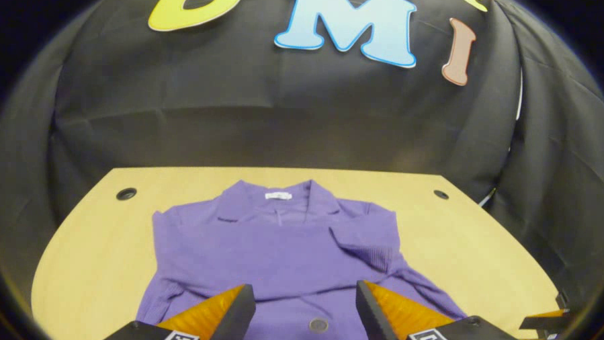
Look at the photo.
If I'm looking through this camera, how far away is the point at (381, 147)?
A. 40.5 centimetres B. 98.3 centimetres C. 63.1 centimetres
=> C. 63.1 centimetres
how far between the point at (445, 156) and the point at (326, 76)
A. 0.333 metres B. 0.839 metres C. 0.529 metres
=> C. 0.529 metres
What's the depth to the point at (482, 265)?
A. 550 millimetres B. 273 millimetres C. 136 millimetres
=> B. 273 millimetres
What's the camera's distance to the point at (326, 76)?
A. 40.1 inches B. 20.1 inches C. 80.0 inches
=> B. 20.1 inches
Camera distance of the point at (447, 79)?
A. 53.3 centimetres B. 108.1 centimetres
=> A. 53.3 centimetres
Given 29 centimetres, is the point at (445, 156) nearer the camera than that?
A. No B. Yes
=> A. No
